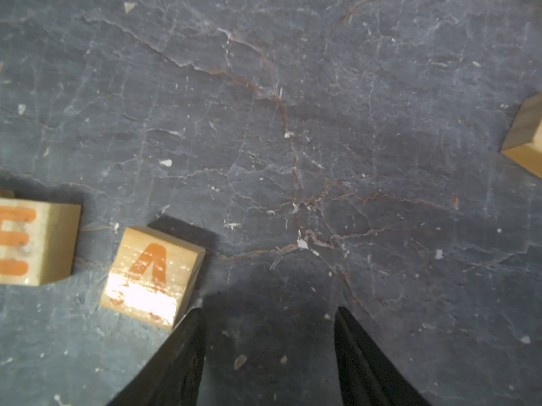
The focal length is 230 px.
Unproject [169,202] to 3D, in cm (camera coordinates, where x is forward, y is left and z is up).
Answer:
(10.4, 4.7, 0.1)

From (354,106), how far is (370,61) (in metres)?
0.024

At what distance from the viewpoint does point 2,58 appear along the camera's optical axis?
0.346ft

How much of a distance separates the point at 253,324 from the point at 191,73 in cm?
11.3

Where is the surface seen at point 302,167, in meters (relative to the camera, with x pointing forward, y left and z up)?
(0.108, -0.015, 0.016)

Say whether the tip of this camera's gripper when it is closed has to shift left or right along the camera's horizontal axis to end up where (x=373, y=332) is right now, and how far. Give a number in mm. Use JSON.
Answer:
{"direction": "right", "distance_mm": 46}

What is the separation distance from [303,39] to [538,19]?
126 mm

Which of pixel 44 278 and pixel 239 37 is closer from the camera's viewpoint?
pixel 44 278

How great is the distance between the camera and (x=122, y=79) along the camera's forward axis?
0.107 meters

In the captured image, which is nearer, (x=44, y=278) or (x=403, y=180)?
(x=44, y=278)

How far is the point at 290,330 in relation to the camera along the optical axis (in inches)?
4.04

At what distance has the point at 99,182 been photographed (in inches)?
4.07

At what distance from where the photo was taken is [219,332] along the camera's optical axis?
0.101 meters

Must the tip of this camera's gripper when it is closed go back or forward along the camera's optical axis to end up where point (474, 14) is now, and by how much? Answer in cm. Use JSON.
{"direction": "forward", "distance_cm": 2.0}

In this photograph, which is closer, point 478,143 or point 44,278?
point 44,278

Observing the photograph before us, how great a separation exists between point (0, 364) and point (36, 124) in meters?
0.097

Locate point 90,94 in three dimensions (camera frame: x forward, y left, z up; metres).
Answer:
(0.106, 0.086, 0.048)

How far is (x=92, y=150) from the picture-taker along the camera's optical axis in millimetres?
104

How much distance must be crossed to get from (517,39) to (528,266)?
0.108m

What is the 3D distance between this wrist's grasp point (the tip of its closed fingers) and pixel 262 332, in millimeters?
9

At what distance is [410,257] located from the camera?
0.351 feet

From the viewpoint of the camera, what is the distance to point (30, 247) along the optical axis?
0.284ft

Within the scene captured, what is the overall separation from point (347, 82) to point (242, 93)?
0.172 feet

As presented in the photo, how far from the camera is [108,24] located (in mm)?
109

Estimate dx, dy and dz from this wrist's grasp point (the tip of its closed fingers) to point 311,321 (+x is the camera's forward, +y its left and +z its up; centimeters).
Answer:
(0.7, -1.8, -0.1)
